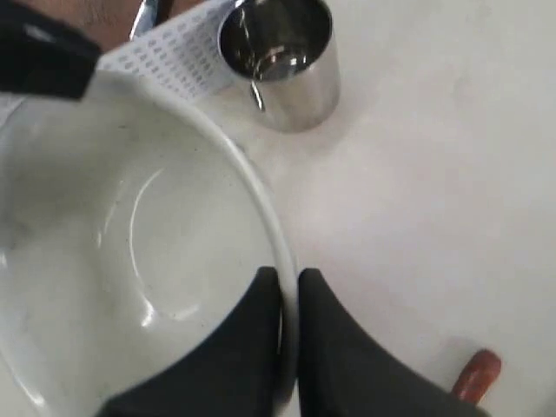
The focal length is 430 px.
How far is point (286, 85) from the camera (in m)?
0.23
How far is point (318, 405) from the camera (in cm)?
6.6
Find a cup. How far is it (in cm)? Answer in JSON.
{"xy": [276, 43], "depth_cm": 28.2}
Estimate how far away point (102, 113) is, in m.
0.15
